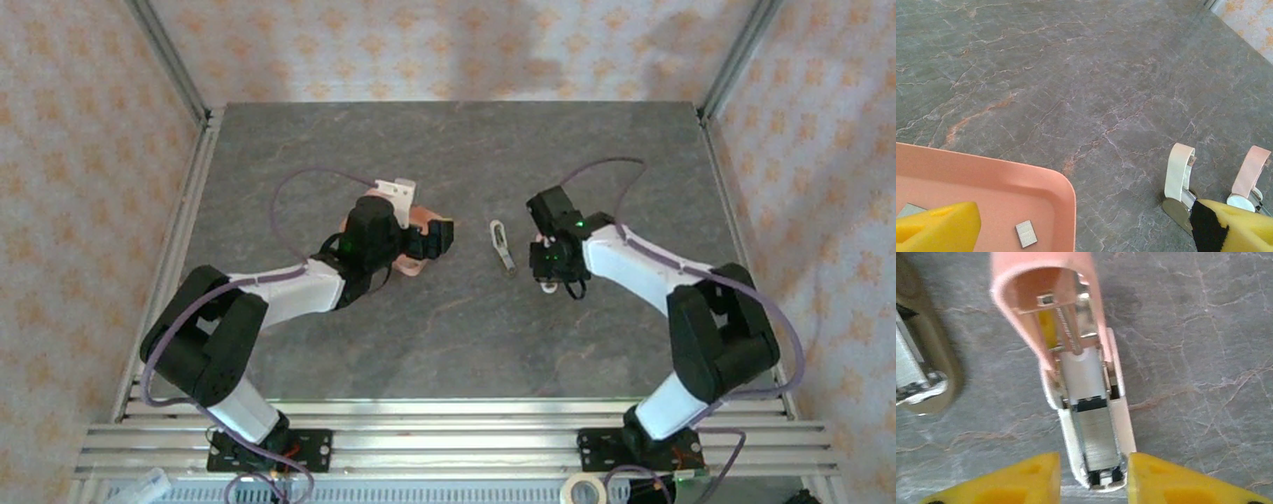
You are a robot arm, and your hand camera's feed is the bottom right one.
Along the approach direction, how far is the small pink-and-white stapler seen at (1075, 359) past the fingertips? The forward distance from the fingertips along the gripper's pointing direction to the small pink-and-white stapler seen at (1075, 359) is 2.9 centimetres.
